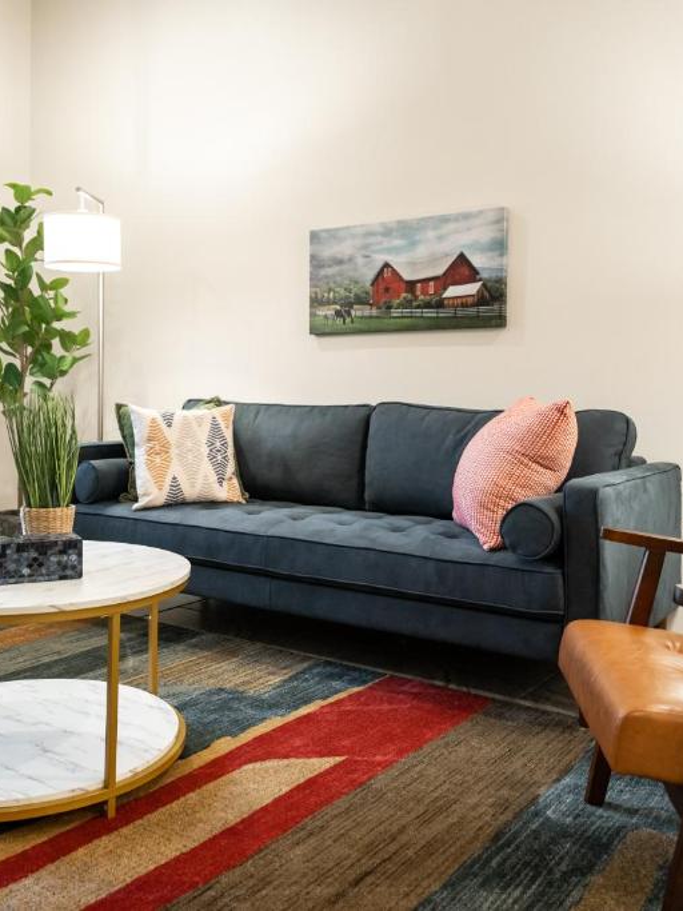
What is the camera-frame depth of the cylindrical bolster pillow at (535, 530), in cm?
246.9
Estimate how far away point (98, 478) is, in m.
3.56
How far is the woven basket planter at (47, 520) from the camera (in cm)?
200.4
